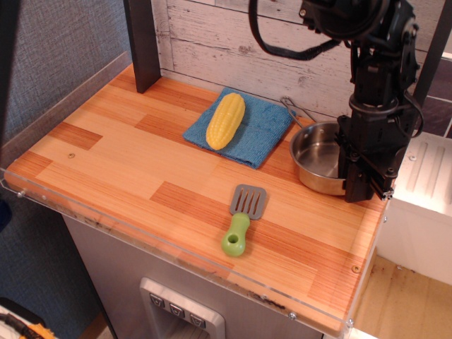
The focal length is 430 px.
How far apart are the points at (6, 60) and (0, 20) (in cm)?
1.2
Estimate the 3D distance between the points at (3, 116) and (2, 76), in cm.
1.3
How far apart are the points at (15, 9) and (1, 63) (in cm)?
1.7
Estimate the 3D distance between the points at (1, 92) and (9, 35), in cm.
1.8
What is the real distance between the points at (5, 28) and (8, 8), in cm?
0.6
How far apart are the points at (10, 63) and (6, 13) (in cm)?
1.5
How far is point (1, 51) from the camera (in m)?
0.128
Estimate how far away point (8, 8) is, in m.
0.124
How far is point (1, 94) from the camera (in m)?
0.135
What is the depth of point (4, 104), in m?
0.137
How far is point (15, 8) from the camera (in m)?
0.125
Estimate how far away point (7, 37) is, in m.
0.128
